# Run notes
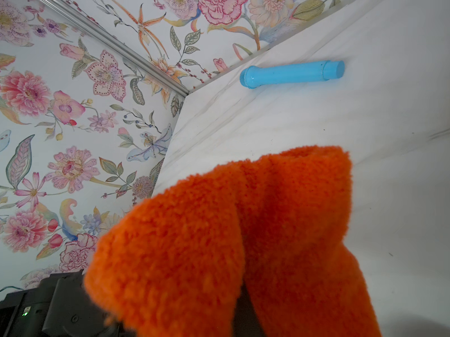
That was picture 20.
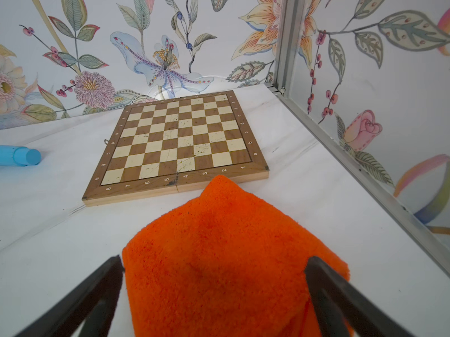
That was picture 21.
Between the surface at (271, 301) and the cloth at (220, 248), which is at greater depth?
The cloth at (220, 248).
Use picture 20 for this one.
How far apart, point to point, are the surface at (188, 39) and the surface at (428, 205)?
About 0.666 meters.
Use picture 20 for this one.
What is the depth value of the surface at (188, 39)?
About 0.598 meters.
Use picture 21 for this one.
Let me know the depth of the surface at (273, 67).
About 0.500 meters.
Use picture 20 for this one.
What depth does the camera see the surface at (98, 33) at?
About 0.651 meters.
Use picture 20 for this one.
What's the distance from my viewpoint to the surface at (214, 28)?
About 0.536 meters.
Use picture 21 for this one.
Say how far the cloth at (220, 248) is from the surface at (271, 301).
About 0.049 meters.
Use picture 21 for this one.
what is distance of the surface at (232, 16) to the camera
About 0.412 meters.
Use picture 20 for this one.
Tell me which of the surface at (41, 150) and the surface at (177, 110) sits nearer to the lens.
The surface at (41, 150).
